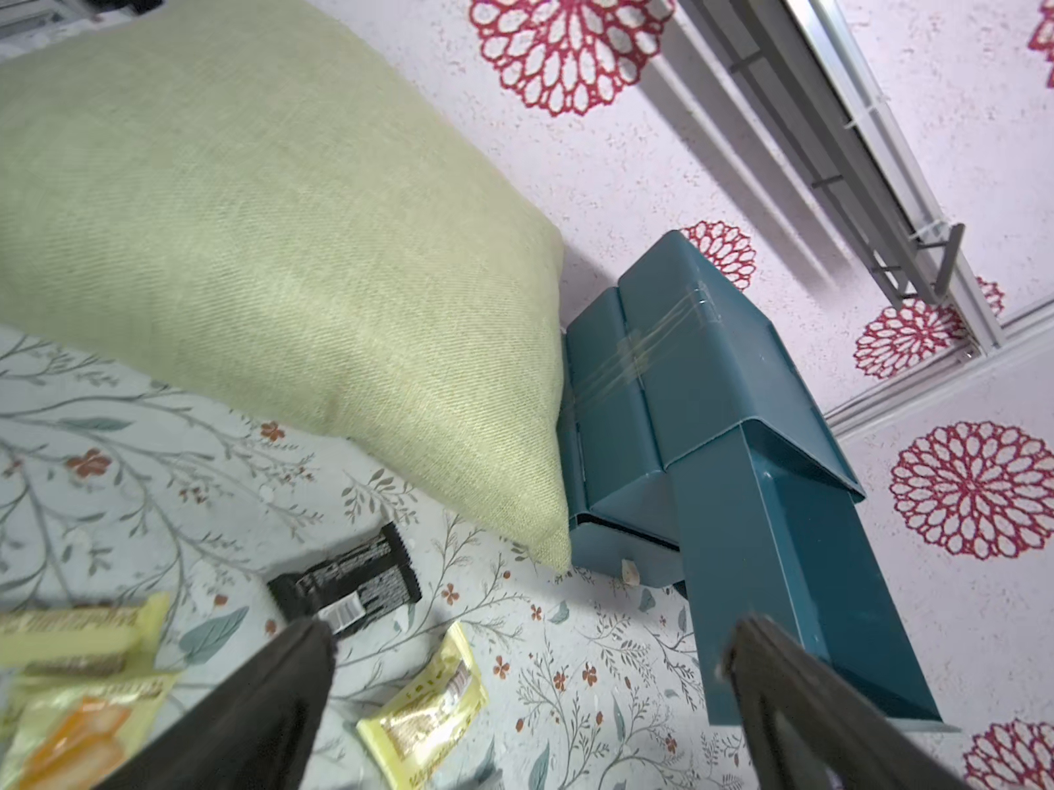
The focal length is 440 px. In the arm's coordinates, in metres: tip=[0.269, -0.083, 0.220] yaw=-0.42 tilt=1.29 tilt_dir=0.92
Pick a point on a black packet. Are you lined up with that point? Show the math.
Black packet: at (346, 590)
Going straight down, the gripper lands at: (259, 742)
Offset right in the image ≈ 0.016 m
Offset up in the image ≈ 0.069 m
Image right, in the arm's axes = (cos(yaw), sin(yaw)) = (cos(-0.42), sin(-0.42)) = (0.913, -0.408)
Image up, in the arm's axes = (-sin(yaw), cos(yaw)) = (0.408, 0.913)
Move = offset right * image right + offset up * image up = 0.016 * (0.913, -0.408) + 0.069 * (0.408, 0.913) = (0.043, 0.056) m
New position = tip + move = (0.269, -0.083) + (0.043, 0.056) = (0.312, -0.027) m
Length of the move = sqrt(0.043^2 + 0.056^2) = 0.071 m
Lined up (within 0.02 m)? 0.071 >= 0.02, so no
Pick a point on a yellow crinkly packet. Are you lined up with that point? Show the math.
Yellow crinkly packet: at (417, 728)
Going straight down, the gripper lands at: (259, 742)
Offset right in the image ≈ 0.072 m
Offset up in the image ≈ 0.009 m
Image right, in the arm's axes = (cos(yaw), sin(yaw)) = (cos(-0.42), sin(-0.42)) = (0.913, -0.408)
Image up, in the arm's axes = (-sin(yaw), cos(yaw)) = (0.408, 0.913)
Move = offset right * image right + offset up * image up = 0.072 * (0.913, -0.408) + 0.009 * (0.408, 0.913) = (0.069, -0.021) m
New position = tip + move = (0.269, -0.083) + (0.069, -0.021) = (0.338, -0.104) m
Length of the move = sqrt(0.069^2 + (-0.021)^2) = 0.072 m
Lined up (within 0.02 m)? 0.072 >= 0.02, so no
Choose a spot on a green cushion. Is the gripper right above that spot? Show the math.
Green cushion: at (219, 209)
Going straight down, the gripper lands at: (259, 742)
Offset right in the image ≈ -0.118 m
Offset up in the image ≈ 0.169 m
Image right, in the arm's axes = (cos(yaw), sin(yaw)) = (cos(-0.42), sin(-0.42)) = (0.913, -0.408)
Image up, in the arm's axes = (-sin(yaw), cos(yaw)) = (0.408, 0.913)
Move = offset right * image right + offset up * image up = -0.118 * (0.913, -0.408) + 0.169 * (0.408, 0.913) = (-0.039, 0.202) m
New position = tip + move = (0.269, -0.083) + (-0.039, 0.202) = (0.230, 0.119) m
Length of the move = sqrt((-0.039)^2 + 0.202^2) = 0.206 m
Lined up (within 0.02 m)? 0.206 >= 0.02, so no
